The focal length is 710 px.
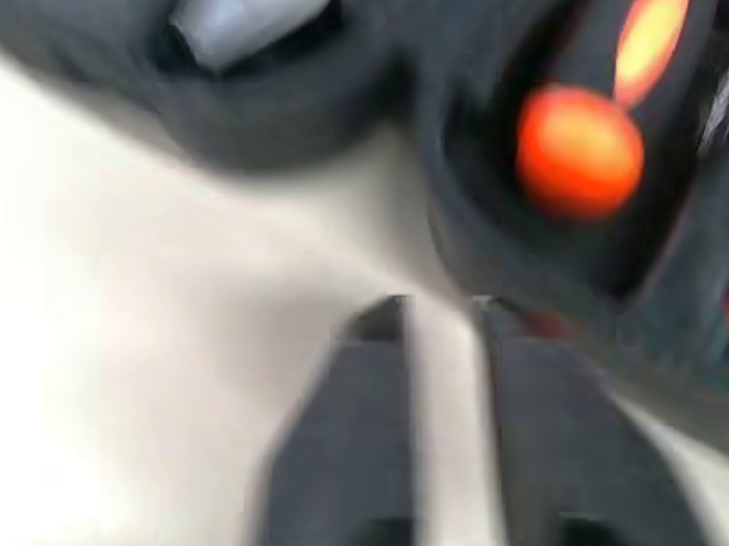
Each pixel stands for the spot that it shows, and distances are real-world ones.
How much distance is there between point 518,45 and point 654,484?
0.083 m

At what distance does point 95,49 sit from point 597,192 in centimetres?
9.0

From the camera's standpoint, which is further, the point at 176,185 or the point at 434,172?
the point at 176,185

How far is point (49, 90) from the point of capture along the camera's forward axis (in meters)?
0.150

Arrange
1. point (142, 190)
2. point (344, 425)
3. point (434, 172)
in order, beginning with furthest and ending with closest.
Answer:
point (142, 190), point (434, 172), point (344, 425)

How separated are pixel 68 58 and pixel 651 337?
0.380 ft

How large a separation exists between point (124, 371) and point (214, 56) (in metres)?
0.057

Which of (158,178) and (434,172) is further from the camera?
(158,178)

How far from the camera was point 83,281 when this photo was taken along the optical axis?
129 millimetres

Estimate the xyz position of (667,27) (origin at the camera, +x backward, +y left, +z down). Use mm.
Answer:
(-117, -51, -41)

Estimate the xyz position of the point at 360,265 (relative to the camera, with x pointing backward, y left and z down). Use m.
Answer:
(-0.127, 0.001, -0.001)

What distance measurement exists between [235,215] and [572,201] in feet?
0.199

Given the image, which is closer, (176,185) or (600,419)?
(600,419)

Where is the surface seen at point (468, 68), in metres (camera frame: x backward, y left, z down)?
(-0.119, -0.017, -0.034)

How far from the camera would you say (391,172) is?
13.6cm

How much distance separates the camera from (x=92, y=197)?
0.137m

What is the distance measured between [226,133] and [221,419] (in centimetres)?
4.9

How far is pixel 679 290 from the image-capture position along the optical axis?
102 mm

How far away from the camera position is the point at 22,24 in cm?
13.7

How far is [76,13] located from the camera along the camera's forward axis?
0.415ft

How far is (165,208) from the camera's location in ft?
0.442

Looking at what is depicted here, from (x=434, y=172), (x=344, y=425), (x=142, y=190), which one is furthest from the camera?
(x=142, y=190)

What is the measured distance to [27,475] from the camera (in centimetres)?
11.6
